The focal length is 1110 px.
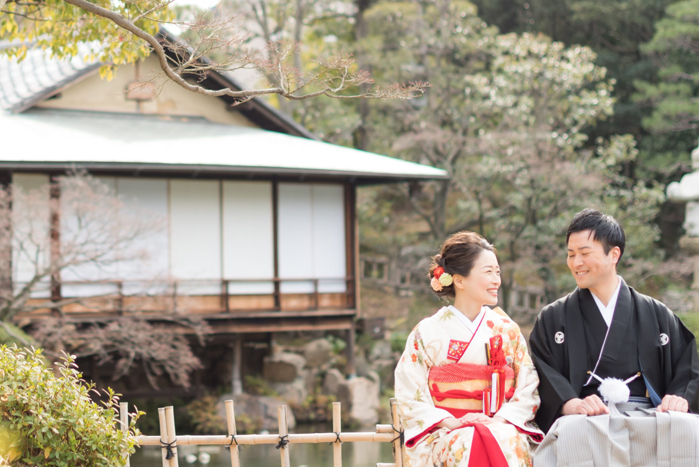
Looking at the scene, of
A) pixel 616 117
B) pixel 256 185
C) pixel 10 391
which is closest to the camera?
pixel 10 391

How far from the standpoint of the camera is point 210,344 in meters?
17.5

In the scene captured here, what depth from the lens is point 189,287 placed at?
1567cm

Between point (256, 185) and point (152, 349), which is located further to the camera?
point (256, 185)

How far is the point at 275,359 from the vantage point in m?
17.5

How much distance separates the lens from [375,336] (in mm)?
19829

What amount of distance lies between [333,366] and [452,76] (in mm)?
6335

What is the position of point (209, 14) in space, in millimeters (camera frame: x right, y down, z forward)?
(-863, -1353, 6772)

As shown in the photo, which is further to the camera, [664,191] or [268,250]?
[664,191]

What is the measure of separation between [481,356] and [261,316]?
1152 cm

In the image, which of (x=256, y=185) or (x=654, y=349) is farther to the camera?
(x=256, y=185)

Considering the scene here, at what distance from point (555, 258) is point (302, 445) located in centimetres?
634

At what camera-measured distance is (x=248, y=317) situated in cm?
1614

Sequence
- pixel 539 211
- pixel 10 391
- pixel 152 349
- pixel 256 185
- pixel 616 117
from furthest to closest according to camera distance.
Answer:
pixel 616 117
pixel 539 211
pixel 256 185
pixel 152 349
pixel 10 391

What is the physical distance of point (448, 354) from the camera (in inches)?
193

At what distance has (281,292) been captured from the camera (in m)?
16.8

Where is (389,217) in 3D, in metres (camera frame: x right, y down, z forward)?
(0.79, -0.32, 22.42)

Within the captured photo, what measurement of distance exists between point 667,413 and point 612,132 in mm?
20957

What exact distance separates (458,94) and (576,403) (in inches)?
652

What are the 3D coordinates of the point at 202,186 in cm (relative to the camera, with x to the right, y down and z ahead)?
(-216, -69, 1617)

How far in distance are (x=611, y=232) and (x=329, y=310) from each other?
1218 cm

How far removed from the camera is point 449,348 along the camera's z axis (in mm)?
4901

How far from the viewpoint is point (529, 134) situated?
19.7 meters
